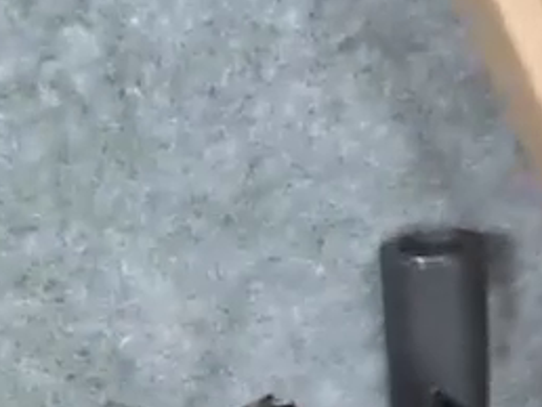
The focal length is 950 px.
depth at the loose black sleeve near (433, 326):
16 cm
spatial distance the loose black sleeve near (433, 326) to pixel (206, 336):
4 cm
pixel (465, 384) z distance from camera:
16 cm
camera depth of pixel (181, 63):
16 cm
